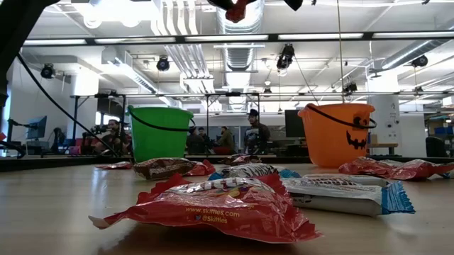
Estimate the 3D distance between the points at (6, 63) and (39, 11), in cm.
11.3
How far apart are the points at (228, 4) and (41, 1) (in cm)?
35.4
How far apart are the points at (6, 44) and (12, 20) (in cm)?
4.2
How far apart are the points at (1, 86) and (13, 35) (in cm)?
8.9
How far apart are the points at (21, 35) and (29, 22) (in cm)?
2.9
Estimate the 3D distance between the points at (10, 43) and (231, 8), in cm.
41.2
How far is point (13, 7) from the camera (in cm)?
39.6
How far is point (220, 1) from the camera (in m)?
0.497
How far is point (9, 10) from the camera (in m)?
0.393
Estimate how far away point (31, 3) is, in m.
0.408
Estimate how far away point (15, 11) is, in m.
0.395
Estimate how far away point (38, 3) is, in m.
0.422
